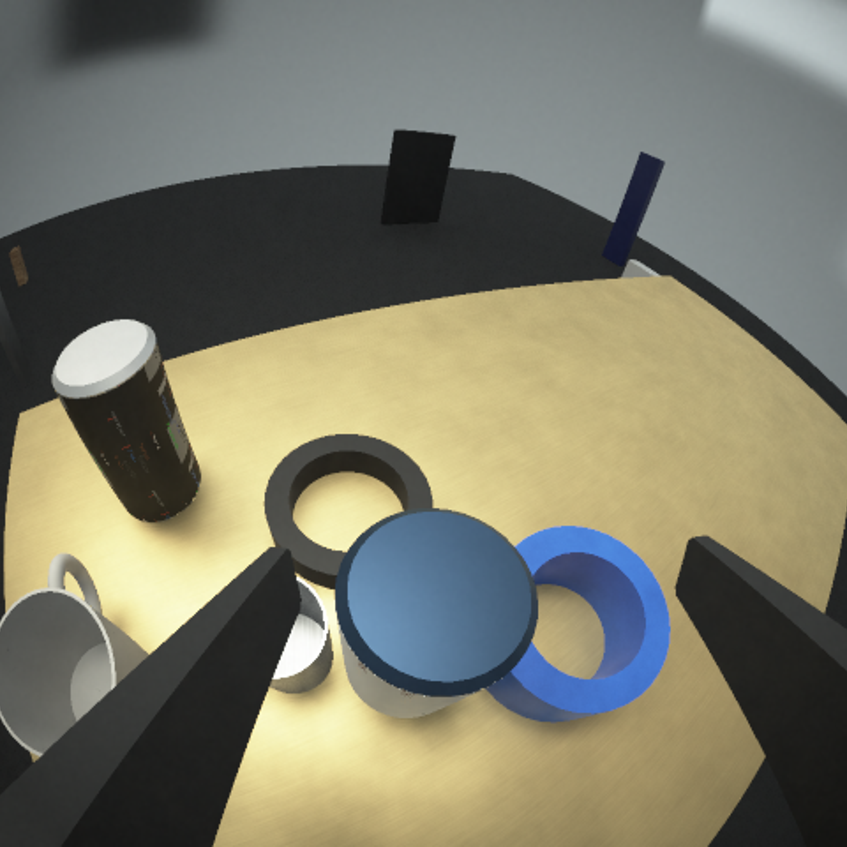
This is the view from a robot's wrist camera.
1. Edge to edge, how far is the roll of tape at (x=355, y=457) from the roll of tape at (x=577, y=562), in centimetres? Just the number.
4.6
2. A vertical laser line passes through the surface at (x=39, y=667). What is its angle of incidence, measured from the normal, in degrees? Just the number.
86
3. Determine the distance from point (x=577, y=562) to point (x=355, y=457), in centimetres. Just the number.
16.3
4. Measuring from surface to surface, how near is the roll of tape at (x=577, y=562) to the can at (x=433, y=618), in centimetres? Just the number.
0.6
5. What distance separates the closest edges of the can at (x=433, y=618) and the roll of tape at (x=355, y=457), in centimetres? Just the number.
1.7
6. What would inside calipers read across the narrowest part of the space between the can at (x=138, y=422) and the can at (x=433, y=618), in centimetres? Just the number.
14.0
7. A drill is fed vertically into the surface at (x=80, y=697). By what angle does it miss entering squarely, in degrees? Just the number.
2
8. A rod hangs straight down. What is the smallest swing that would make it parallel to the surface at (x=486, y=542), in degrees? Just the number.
89
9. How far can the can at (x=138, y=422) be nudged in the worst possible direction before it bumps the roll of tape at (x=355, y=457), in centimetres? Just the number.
5.6
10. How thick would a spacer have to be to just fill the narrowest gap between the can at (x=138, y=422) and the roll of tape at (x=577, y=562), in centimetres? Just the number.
19.9
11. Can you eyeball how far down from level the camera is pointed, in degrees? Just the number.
45
